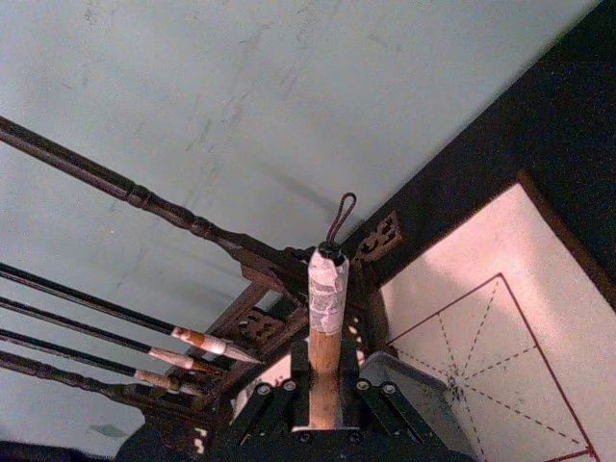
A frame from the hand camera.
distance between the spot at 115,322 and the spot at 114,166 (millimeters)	266
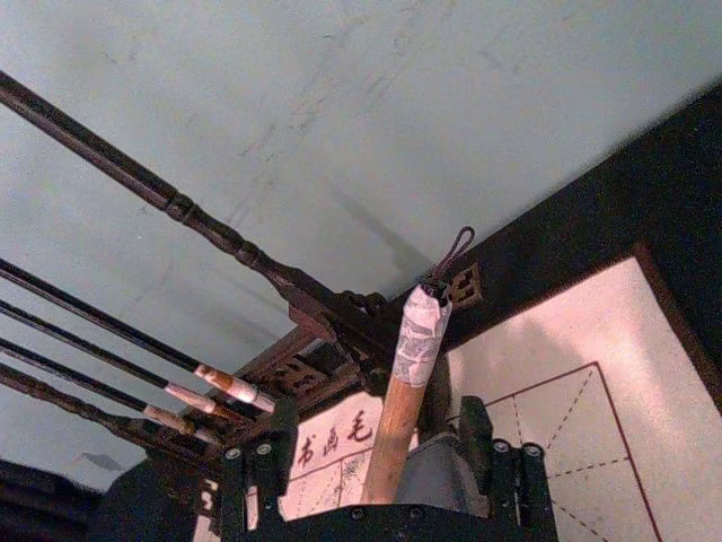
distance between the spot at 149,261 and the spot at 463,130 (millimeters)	311
